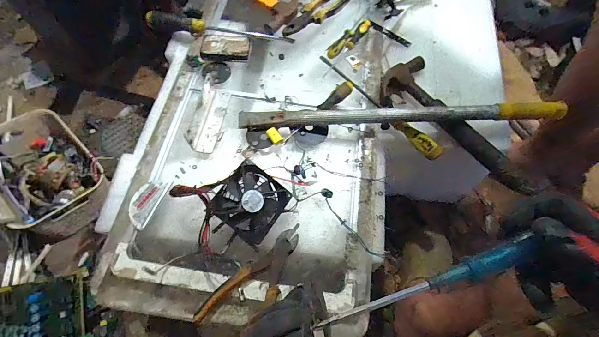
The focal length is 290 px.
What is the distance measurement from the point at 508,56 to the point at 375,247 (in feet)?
3.354

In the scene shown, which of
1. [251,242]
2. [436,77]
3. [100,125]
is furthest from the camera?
[100,125]

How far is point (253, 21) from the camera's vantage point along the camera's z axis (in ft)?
2.164

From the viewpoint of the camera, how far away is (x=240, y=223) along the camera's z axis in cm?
43.6

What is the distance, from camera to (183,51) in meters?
0.618

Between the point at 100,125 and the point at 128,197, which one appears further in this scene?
the point at 100,125

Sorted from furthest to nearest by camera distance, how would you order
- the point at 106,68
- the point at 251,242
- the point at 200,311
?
the point at 106,68, the point at 251,242, the point at 200,311

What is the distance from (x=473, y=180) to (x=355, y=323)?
18.56 inches

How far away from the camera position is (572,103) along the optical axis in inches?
26.69

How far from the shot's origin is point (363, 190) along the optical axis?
48.5 centimetres

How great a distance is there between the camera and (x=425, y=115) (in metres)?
0.482

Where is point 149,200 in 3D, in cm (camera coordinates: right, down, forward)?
(-24.2, 5.2, 46.7)

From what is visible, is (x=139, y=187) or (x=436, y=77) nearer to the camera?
(x=139, y=187)

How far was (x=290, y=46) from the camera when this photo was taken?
61.3cm

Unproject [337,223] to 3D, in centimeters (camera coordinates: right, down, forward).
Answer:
(6.0, 8.6, 45.7)

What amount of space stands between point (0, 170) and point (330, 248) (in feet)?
2.480

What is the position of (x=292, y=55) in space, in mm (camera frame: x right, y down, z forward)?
(-14, -237, 608)

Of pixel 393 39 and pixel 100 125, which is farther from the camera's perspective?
pixel 100 125

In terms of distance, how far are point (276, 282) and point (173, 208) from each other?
0.204 meters

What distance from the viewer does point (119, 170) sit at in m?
0.514

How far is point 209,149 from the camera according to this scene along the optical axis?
1.659 ft

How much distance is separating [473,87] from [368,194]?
1.003ft

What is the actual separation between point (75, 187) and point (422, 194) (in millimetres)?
852
